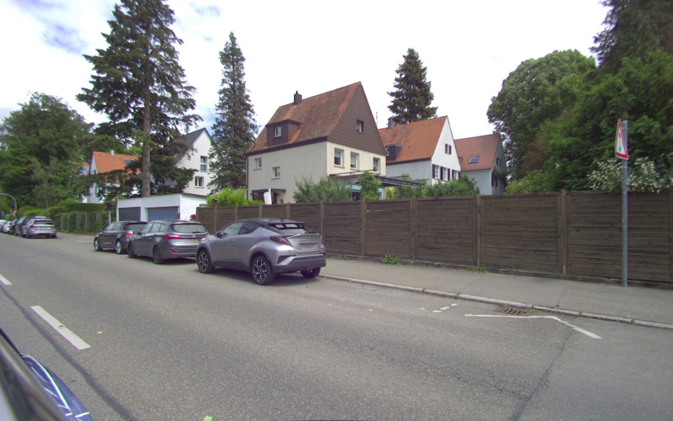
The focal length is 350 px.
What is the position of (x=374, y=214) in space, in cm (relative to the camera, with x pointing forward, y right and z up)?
(1132, 140, -17)

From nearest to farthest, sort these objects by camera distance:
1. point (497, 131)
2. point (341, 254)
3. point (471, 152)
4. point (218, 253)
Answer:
1. point (218, 253)
2. point (341, 254)
3. point (471, 152)
4. point (497, 131)

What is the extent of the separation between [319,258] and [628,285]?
20.8 ft

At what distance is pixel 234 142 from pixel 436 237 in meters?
28.7

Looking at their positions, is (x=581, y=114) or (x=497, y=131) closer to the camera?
(x=581, y=114)

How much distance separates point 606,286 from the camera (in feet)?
22.8

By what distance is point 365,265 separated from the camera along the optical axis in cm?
1078

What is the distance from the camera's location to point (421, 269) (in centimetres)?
951

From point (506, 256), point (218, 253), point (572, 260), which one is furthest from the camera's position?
point (218, 253)

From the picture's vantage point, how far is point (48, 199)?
63.7m

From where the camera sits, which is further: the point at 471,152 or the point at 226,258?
the point at 471,152

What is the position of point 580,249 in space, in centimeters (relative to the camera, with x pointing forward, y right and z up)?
(767, 546, -87)

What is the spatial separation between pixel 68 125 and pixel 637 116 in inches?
3342

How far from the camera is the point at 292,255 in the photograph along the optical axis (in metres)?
7.90

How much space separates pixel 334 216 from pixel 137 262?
7.27 m

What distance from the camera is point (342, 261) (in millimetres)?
11702

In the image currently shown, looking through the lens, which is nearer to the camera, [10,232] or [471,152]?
[10,232]

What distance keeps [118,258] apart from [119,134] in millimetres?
25291

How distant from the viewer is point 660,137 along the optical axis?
23.8ft

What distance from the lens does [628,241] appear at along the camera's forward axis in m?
6.96

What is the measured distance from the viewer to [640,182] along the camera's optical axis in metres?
6.88

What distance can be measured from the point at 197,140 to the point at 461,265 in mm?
39097

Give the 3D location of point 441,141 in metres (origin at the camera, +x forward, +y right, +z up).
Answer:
(35.76, 11.22, 6.75)
